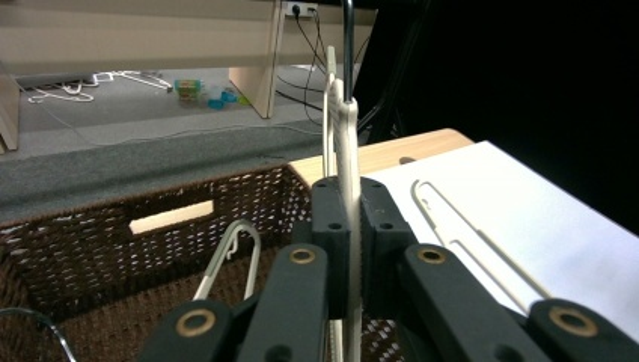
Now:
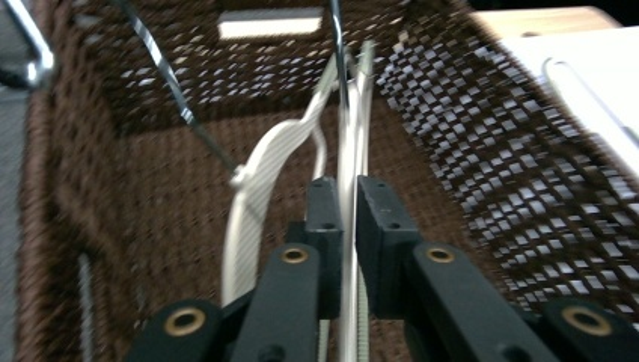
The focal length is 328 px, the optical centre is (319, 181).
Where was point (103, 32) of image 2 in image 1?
[31, 255]
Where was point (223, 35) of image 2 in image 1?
[134, 232]
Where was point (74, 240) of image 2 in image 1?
out of view
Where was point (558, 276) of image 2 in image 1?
out of view
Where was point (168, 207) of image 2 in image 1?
out of view
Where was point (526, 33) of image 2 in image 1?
[402, 159]
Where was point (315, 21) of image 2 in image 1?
[210, 207]
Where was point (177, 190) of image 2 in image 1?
out of view
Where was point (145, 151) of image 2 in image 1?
[66, 337]
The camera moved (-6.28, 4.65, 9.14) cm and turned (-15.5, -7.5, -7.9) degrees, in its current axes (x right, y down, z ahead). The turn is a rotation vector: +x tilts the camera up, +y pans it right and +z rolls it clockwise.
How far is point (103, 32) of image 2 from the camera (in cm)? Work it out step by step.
Match in image 1: (31, 255)
Lens distortion: small
Without the rotation = (31, 255) rotated by (15.5, 7.5, 7.9) degrees = (101, 129)
Shift in y = 129 - 32 = 97 px
Pixels from centre = 129 - 181 = -52 px
Depth = (focal length * move down - pixels from centre * move ahead) / shift = (328 * 4.65 - (-52) * 9.14) / 97 = (1525.2 - (-475.28)) / 97 = 2000.48 / 97 = 20.6 cm
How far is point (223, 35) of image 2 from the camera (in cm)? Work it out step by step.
Match in image 1: (134, 232)
Lens distortion: small
Without the rotation = (134, 232) rotated by (15.5, 7.5, 7.9) degrees = (187, 121)
Shift in y = 121 - 35 = 86 px
Pixels from centre = 121 - 181 = -60 px
Depth = (focal length * move down - pixels from centre * move ahead) / shift = (328 * 4.65 - (-60) * 9.14) / 86 = (1525.2 - (-548.4)) / 86 = 2073.6 / 86 = 24.1 cm
